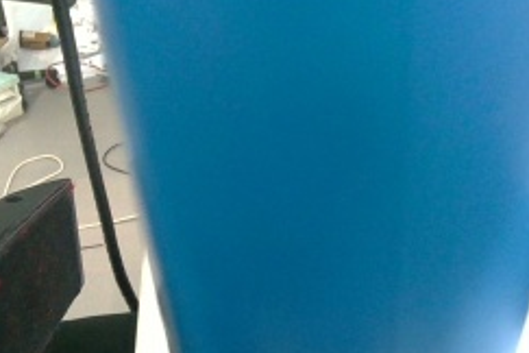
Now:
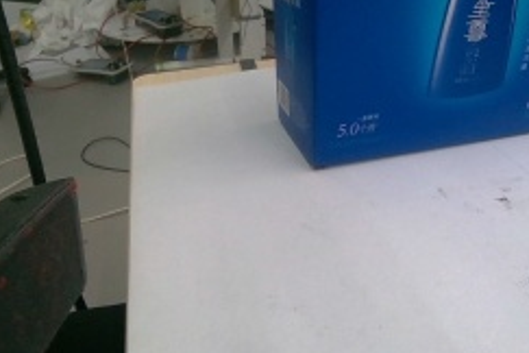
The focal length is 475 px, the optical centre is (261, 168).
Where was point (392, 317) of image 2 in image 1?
out of view
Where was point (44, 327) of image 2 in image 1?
on the gripper
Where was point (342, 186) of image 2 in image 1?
hidden
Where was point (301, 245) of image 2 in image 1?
hidden
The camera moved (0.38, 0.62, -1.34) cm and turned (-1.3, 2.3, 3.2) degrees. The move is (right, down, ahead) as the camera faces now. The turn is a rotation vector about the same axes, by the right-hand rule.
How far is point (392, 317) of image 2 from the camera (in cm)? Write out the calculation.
Match in image 1: out of view, so can't triangulate
Depth ≈ 26.1 cm
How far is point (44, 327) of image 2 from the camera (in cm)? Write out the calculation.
Match in image 1: it moves with the camera, so can't triangulate
Depth ≈ 7.8 cm
